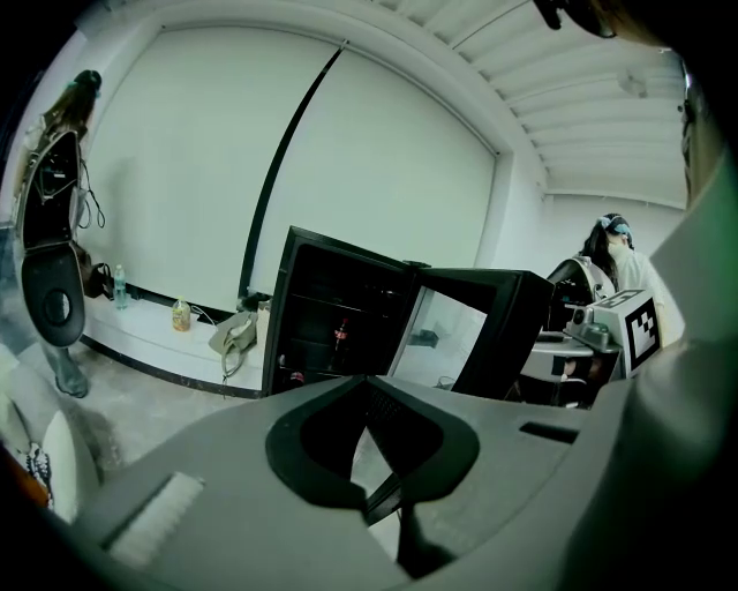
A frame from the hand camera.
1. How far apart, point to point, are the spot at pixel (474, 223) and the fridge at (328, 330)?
Approximately 1511 mm
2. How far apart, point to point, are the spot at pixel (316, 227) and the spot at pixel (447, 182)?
Approximately 1077 mm
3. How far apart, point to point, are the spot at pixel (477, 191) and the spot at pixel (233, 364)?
Approximately 2203 mm
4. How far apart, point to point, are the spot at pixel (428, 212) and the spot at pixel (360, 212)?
Approximately 527 mm
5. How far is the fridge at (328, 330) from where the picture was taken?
Approximately 768 mm
